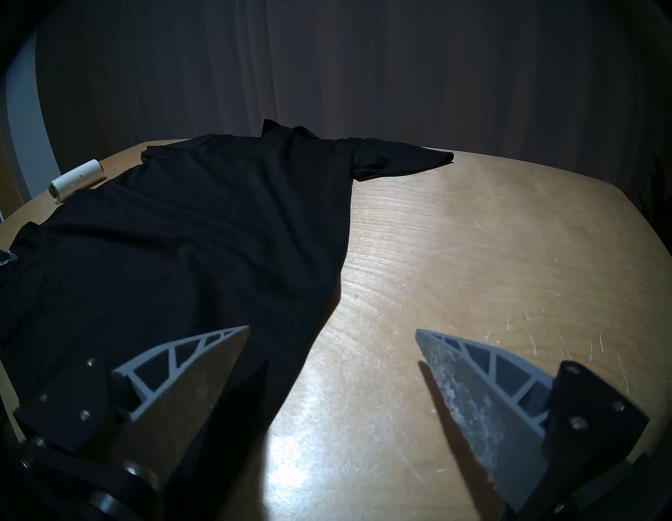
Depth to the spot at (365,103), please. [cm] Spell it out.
ninety-nine centimetres
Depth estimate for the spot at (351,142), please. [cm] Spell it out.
forty-six centimetres
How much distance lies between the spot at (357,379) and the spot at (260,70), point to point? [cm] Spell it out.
one hundred twenty-eight centimetres
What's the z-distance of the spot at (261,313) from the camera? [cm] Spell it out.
sixteen centimetres
